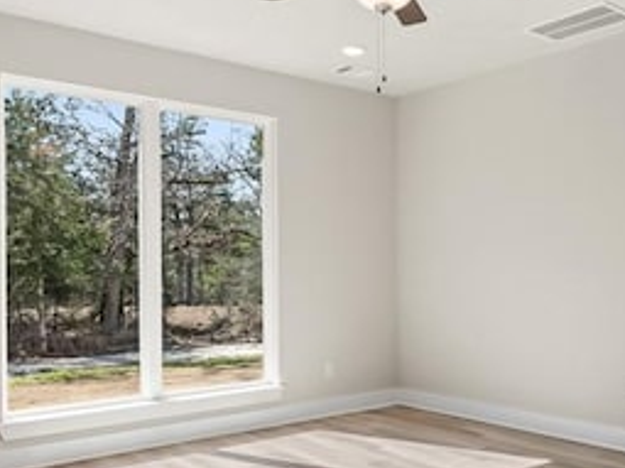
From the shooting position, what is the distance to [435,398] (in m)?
5.86

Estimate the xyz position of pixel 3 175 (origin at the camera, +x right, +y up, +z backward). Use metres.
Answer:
(-1.83, 0.32, -4.97)

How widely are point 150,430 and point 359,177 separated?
2.72 metres

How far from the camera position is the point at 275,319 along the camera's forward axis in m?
5.81

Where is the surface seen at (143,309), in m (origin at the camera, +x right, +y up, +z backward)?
(-1.15, -0.58, -5.33)

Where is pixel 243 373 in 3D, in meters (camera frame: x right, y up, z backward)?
(-0.52, -1.16, -5.79)

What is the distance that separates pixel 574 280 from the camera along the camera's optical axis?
4.66m

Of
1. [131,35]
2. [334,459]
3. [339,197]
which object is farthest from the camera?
[339,197]

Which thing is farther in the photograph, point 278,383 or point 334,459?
point 278,383

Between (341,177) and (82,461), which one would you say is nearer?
(82,461)

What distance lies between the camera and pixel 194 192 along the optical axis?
18.7 feet

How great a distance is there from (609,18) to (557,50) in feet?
2.31

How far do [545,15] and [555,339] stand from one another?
2.22 metres

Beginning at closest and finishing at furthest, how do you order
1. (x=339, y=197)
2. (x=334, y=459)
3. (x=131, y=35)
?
1. (x=334, y=459)
2. (x=131, y=35)
3. (x=339, y=197)

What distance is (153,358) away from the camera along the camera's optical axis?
5.33m

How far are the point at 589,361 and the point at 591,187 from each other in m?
1.24

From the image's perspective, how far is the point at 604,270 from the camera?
4.43 m

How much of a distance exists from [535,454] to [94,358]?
314cm

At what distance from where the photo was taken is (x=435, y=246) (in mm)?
6010

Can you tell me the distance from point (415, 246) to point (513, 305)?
130 centimetres

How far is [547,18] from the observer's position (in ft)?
14.1

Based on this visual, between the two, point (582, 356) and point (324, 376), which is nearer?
point (582, 356)

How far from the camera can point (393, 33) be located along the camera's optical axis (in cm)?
480
